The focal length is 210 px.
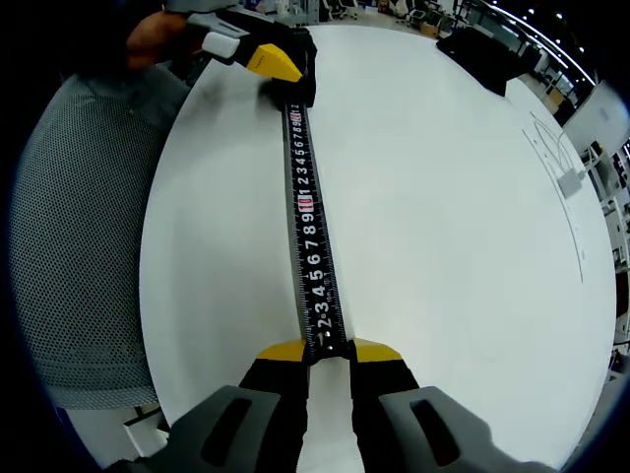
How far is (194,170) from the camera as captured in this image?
0.164 m

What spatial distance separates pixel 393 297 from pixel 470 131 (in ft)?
0.753

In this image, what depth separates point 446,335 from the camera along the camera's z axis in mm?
122

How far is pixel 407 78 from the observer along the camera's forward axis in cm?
21.8

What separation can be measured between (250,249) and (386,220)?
0.328 feet

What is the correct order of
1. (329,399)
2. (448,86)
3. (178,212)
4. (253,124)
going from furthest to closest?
1. (448,86)
2. (253,124)
3. (178,212)
4. (329,399)

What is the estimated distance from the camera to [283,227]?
14.6 centimetres

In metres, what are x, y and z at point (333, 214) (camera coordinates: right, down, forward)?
(0.007, -0.020, 0.149)

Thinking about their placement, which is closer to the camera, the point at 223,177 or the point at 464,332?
the point at 464,332

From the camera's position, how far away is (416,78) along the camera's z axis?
221 millimetres

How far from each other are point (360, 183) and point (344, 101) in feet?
0.370

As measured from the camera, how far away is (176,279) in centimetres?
13.4

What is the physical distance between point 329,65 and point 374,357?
339 mm

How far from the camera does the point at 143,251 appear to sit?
140 mm

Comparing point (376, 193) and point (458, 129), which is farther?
point (458, 129)

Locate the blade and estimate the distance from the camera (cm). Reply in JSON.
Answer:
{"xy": [310, 227], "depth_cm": 13.4}

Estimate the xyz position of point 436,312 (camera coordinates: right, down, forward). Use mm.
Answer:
(81, 50, 127)

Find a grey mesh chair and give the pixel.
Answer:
[80,247]

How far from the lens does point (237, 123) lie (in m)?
0.182
